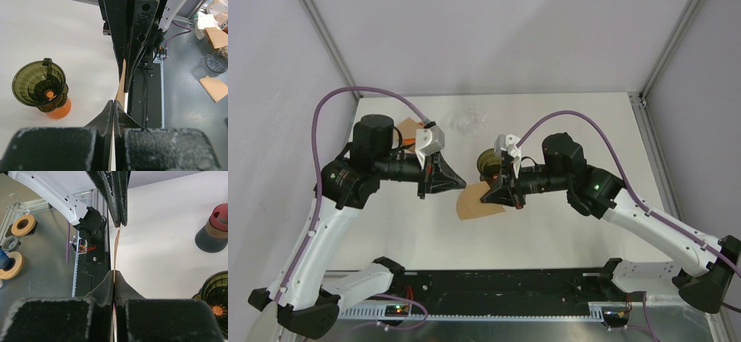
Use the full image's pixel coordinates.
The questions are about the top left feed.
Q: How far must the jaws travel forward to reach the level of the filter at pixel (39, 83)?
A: 5.5 inches
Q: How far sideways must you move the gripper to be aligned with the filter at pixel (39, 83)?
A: Left 7.2 inches
